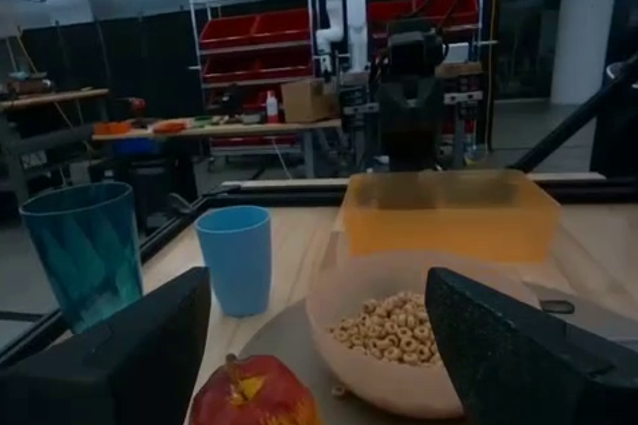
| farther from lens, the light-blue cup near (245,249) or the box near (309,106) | box |
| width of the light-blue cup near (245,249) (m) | 0.07 |
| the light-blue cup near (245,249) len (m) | 0.12 |
